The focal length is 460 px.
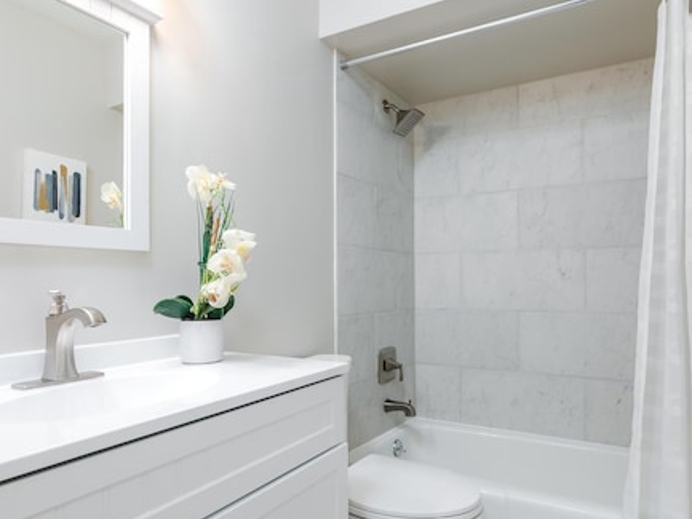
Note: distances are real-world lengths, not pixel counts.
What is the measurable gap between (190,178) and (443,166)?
5.38 ft

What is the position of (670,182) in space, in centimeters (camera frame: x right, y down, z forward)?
(100, -24, 137)

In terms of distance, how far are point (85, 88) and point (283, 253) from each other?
76 centimetres

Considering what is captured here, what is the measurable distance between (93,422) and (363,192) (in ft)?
5.47

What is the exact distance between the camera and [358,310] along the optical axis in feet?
6.95

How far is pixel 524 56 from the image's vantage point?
2.06 meters

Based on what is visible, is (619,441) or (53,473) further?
(619,441)

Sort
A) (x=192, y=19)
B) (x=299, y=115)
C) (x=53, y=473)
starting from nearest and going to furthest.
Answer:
(x=53, y=473), (x=192, y=19), (x=299, y=115)

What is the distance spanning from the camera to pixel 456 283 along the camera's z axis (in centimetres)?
249

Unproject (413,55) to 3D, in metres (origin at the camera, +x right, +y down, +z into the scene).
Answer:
(0.30, -0.89, 2.09)

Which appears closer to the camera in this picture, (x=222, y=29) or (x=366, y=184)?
(x=222, y=29)

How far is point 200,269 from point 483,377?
1.61 metres

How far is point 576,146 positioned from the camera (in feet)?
7.20

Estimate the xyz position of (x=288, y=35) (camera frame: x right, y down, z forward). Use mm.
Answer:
(-206, -833, 1825)

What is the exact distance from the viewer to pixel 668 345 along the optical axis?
132 cm

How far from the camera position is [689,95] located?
4.48ft

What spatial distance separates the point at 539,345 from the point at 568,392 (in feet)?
0.83

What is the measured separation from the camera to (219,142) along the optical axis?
1.52 m

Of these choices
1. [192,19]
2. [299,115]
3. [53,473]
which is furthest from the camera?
[299,115]

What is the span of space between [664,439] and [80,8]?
1955 mm

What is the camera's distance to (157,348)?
1.27 metres

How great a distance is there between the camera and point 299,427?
0.99 m

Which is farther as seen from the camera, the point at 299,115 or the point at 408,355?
the point at 408,355
